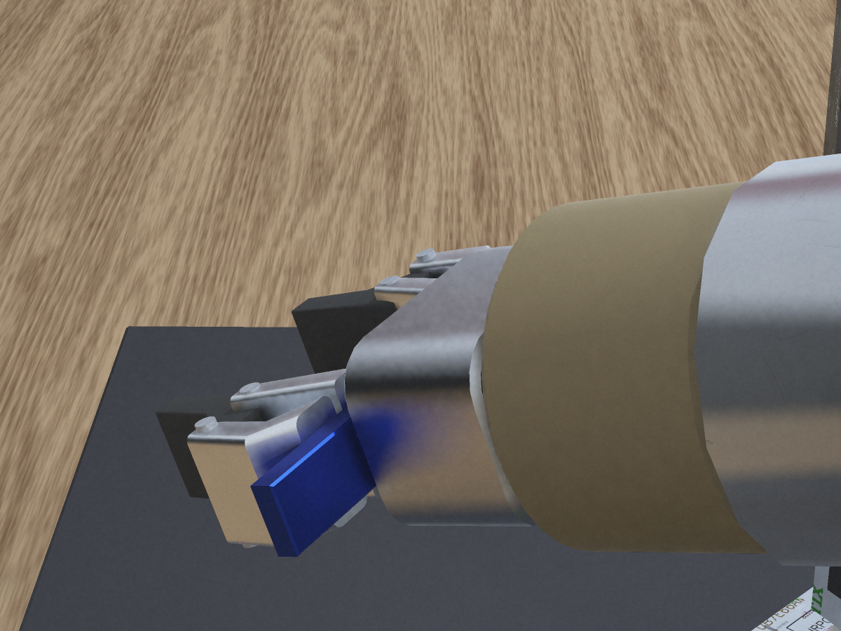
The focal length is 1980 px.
[request] Find the distance between point 785,630 and the camera. Measure in inches.
[reply] 28.3 inches.
[request] What's the depth of point 733,188 in this frame? Measure in inches.
[reply] 14.3 inches.
[request] Let me know the depth of point 186,546. Measure in inches.
[reply] 31.7 inches.
[request] Estimate the true distance between point 186,546 and point 518,126. Measure in inches.
[reply] 96.9 inches.
[request] In this photo, does point 518,126 lie less than 50 inches from the point the shot was taken from? Yes or no?
[reply] No.
